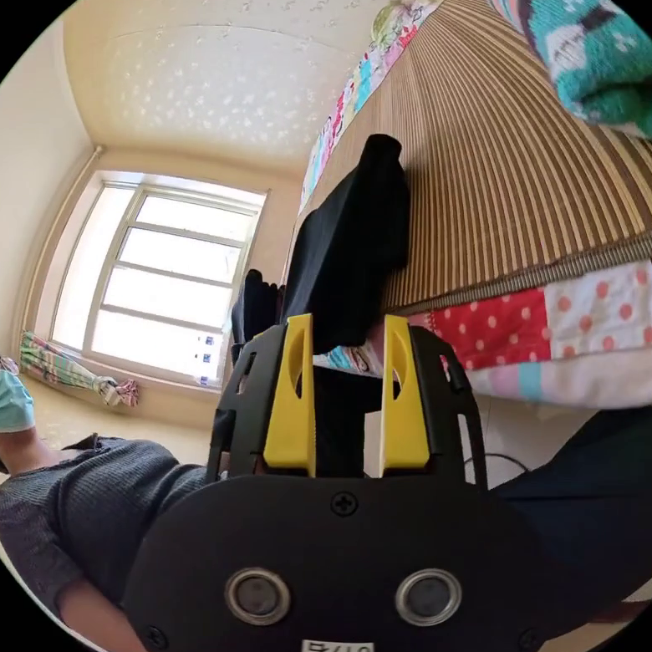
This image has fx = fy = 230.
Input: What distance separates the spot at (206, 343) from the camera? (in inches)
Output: 78.8
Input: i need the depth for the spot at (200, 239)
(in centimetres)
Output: 206.9
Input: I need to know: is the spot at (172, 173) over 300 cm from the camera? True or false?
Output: False
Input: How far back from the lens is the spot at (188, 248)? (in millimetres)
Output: 2041
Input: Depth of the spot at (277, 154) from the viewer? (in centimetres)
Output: 181.7
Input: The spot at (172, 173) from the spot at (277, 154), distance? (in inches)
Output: 43.2
